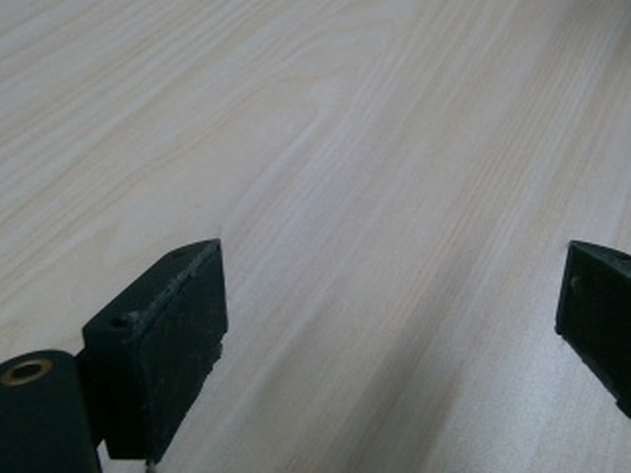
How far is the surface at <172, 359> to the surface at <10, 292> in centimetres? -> 9.9
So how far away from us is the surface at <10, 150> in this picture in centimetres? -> 16.9
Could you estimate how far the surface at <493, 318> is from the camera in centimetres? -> 13.7
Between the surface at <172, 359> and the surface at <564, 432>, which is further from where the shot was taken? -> surface at <564, 432>
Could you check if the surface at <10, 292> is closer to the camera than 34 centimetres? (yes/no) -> yes
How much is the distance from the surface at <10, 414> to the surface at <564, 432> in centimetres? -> 13.4
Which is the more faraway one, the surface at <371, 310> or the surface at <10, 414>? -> surface at <371, 310>
